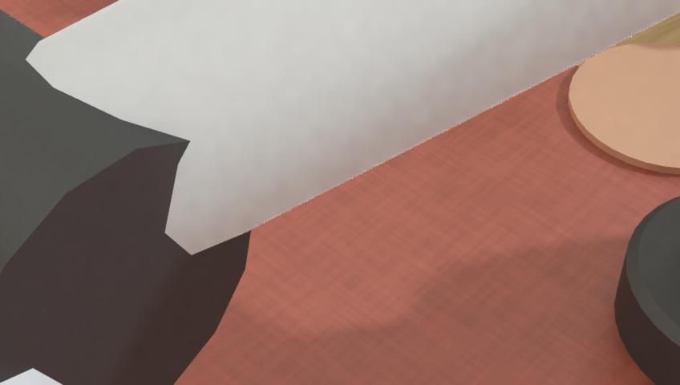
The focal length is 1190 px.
In this picture, how far from the camera is the point at (581, 111)? Round it. About 22 in
The point at (577, 39) nearer to the lens than the point at (649, 95)? Return a boolean. True
How far into the scene is the point at (289, 176), counting from the camera? Round it. About 10 in
the camera and the point at (390, 257) less than 50 in apart? Return a boolean. True
Give an estimate of the distance between the point at (279, 156) and the point at (390, 257). Round it. About 10 in
Estimate how far from the lens the point at (168, 42) is. Round it. About 9 in
